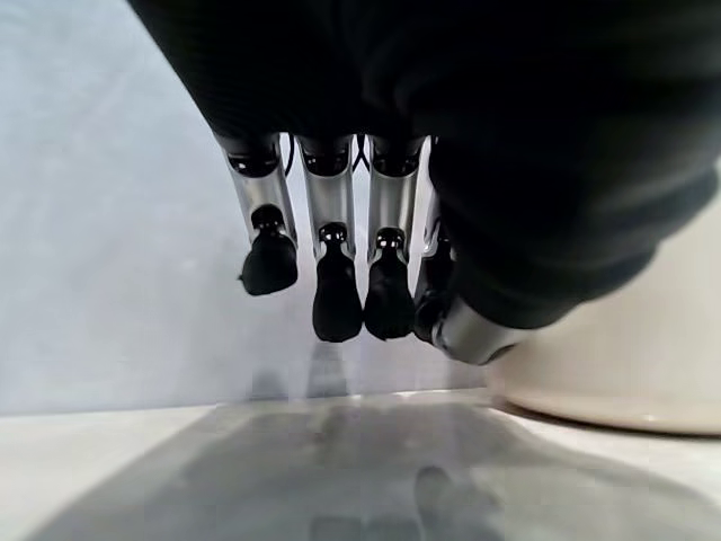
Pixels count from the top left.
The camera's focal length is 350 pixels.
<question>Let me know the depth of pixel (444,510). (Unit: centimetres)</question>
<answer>7.0 centimetres</answer>
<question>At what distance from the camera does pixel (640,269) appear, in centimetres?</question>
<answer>7.4 centimetres</answer>
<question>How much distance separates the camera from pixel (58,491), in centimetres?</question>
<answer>7.3 centimetres</answer>
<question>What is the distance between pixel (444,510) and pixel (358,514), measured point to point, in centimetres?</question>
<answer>1.7 centimetres</answer>
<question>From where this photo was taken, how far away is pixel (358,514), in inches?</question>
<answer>2.7 inches</answer>
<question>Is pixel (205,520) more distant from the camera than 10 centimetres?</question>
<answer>No</answer>
